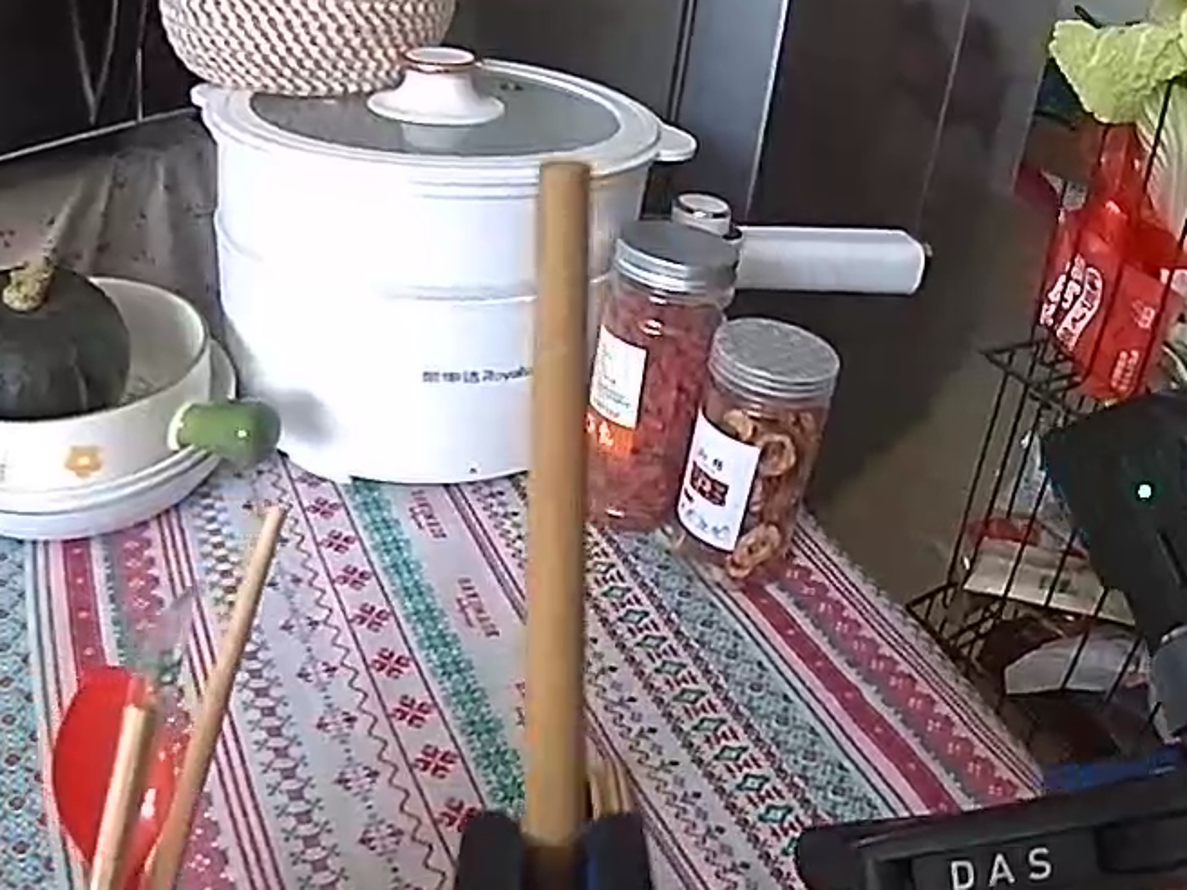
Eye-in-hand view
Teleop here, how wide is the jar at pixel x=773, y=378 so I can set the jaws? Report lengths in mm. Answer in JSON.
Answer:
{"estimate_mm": 57}
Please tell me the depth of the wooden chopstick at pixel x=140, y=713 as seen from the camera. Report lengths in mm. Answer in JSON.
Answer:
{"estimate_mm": 201}
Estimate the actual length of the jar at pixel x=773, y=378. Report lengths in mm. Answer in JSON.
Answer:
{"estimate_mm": 119}
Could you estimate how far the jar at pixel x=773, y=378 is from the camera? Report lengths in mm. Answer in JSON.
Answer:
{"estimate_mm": 466}
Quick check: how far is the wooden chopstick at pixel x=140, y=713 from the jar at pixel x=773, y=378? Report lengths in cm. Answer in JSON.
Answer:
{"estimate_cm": 33.5}
